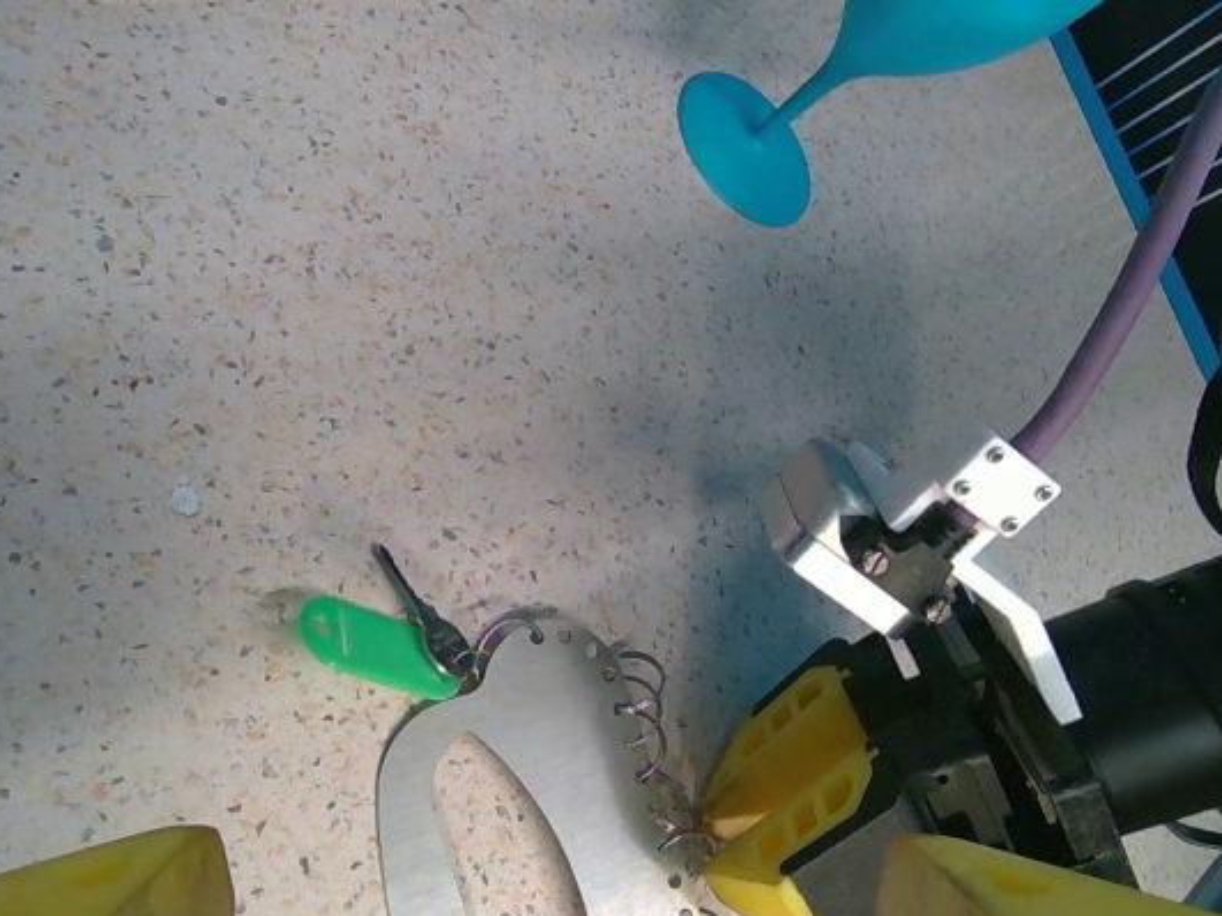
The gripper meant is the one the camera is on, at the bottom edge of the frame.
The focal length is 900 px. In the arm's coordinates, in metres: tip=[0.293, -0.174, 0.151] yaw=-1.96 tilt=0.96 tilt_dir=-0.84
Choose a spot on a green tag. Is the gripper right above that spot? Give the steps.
Green tag: at (376, 647)
Where the gripper would land: (231, 880)
Offset right in the image ≈ 0.028 m
Offset up in the image ≈ 0.057 m
Image right, in the arm's axes = (cos(yaw), sin(yaw)) = (cos(-1.96), sin(-1.96)) = (-0.379, -0.925)
Image up, in the arm's axes = (-sin(yaw), cos(yaw)) = (0.925, -0.379)
Move = offset right · image right + offset up · image up = 0.028 · (-0.379, -0.925) + 0.057 · (0.925, -0.379) = (0.042, -0.048) m
Goal = tip + move = (0.293, -0.174) + (0.042, -0.048) = (0.335, -0.222) m
Length of the move = √(0.042² + (-0.048)²) = 0.064 m
Lined up (within 0.02 m)? 0.064 ≥ 0.02, so no
